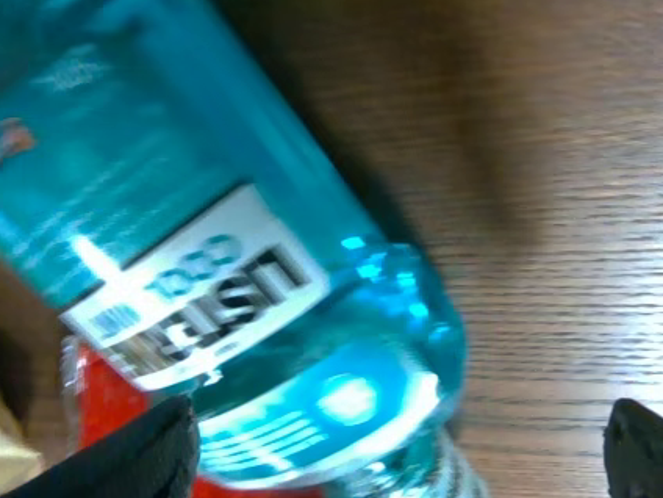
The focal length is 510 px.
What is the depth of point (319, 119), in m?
0.109
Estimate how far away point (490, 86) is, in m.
0.100
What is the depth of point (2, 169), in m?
0.089
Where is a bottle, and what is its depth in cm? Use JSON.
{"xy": [110, 144], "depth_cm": 8.6}
